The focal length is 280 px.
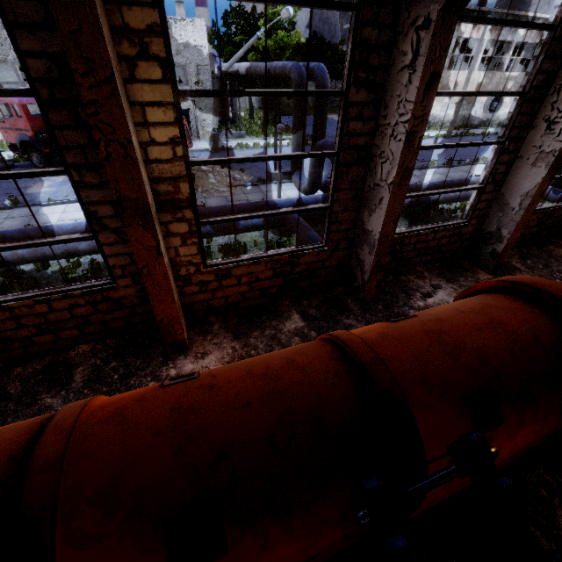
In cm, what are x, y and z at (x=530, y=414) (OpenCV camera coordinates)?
(283, 152, 318)

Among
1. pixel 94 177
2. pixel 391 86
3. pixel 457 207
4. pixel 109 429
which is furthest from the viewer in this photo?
pixel 457 207

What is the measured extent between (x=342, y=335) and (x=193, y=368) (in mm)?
3385

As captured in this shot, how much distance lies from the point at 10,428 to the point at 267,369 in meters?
2.47

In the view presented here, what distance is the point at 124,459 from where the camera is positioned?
2283 millimetres

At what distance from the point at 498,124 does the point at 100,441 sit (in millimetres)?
47542

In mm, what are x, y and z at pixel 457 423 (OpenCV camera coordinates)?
(1813, 1462, 2879)

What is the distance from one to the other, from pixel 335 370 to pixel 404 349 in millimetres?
902

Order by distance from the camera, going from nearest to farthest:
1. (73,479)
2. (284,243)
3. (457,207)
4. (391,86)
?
1. (73,479)
2. (391,86)
3. (284,243)
4. (457,207)

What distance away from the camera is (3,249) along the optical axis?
14.5ft

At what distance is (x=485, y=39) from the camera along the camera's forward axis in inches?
1102

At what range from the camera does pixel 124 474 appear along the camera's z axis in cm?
221

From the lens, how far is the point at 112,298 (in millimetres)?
5492

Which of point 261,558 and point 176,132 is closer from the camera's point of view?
point 261,558

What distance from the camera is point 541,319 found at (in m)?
3.71

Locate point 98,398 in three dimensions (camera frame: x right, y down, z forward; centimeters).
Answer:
(-199, 128, 308)

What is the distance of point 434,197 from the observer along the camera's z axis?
11289mm

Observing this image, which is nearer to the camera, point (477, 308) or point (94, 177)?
point (477, 308)

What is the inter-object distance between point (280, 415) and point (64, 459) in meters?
1.76

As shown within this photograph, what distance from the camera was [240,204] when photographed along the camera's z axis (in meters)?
9.95

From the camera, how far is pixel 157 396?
2820 millimetres

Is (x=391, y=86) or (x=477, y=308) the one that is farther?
(x=391, y=86)

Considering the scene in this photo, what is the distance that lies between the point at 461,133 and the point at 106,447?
37015 mm
